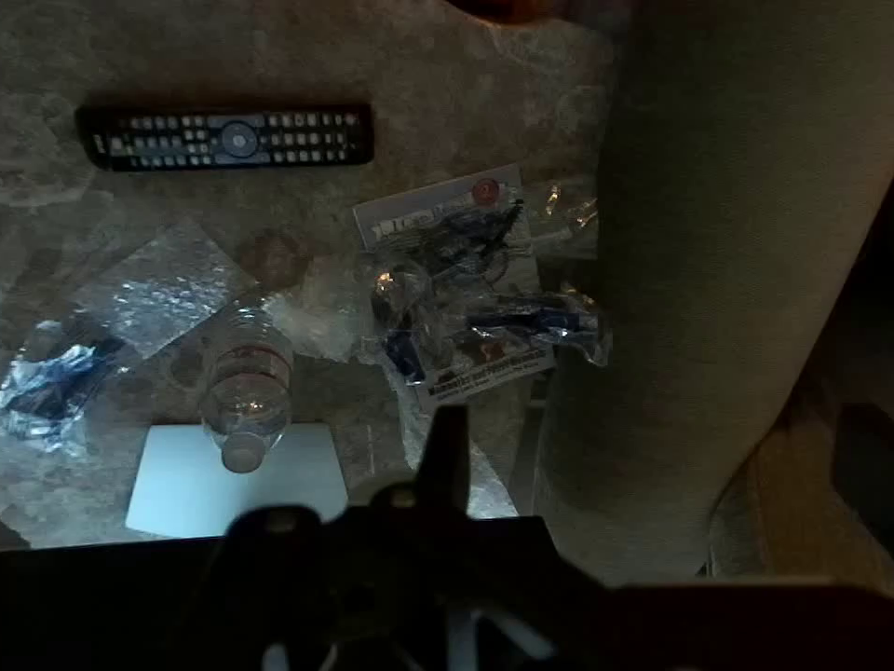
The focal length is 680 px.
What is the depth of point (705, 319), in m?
0.598
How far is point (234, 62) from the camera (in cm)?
52.9
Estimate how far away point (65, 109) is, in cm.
51.9
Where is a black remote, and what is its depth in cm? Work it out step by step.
Location: (140, 141)
Endpoints: (224, 110), (224, 168)
Span in pixels = 168 - 110 = 58 px
Actual span ≈ 4.4 cm
Depth = focal length · actual span / span in pixels = 680 · 4.4 / 58 = 51.6 cm
